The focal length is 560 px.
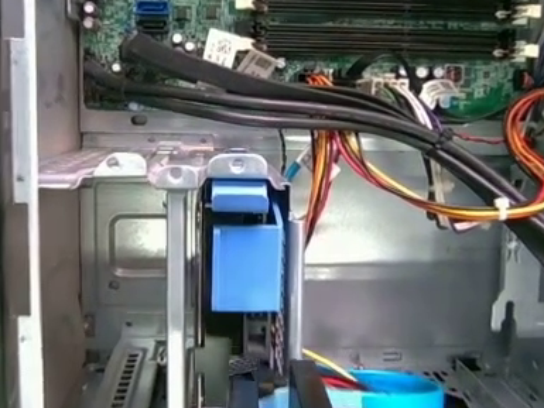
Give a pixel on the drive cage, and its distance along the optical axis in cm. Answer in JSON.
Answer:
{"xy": [127, 256], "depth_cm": 32.0}

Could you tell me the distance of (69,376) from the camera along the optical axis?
27.3 centimetres

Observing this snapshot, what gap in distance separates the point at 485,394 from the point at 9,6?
0.298 m

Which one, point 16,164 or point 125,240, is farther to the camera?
point 125,240

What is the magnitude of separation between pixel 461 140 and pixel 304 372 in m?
0.215

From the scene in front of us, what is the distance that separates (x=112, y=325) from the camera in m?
0.324

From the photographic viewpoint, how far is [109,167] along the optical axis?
0.159 metres

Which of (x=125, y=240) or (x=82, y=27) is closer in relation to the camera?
(x=82, y=27)

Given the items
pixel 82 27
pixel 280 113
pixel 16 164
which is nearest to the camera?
pixel 16 164

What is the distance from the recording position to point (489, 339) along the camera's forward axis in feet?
1.168

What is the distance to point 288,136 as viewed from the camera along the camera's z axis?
0.310 meters

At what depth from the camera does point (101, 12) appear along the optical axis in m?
0.281

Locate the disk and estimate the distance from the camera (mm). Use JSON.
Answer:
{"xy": [246, 247], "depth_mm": 168}

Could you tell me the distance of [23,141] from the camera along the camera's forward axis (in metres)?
0.146

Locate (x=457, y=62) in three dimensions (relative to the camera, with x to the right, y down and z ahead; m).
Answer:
(0.102, -0.078, 0.308)

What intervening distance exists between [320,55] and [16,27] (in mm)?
182

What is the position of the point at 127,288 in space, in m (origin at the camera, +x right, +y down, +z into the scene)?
(-0.083, 0.049, 0.323)

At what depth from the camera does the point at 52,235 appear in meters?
0.257

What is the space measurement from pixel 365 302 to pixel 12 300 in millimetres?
232
